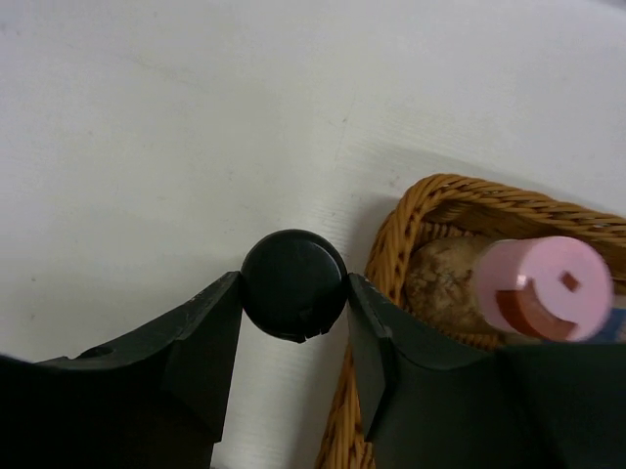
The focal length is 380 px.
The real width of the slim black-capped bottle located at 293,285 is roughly 4.0 cm.
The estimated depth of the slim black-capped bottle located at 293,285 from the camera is 13.9 cm.
